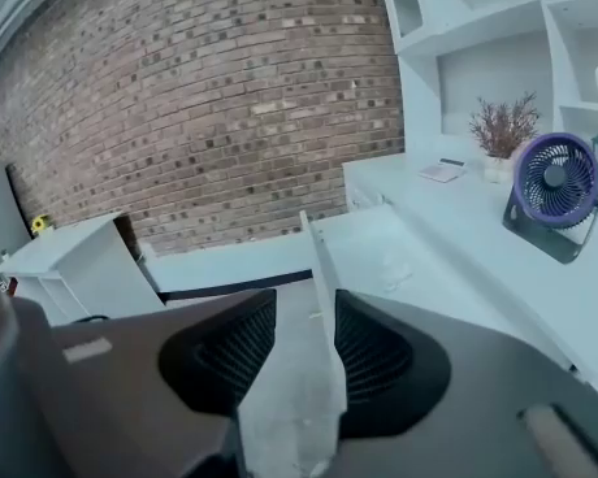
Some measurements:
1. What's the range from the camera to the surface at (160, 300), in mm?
1295 mm
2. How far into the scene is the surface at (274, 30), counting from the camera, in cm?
61.0 cm
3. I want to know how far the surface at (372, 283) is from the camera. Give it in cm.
43.2 cm
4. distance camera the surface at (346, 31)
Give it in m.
0.627 m
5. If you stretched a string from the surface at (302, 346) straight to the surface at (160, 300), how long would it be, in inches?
41.8 in
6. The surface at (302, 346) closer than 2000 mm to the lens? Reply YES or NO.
YES
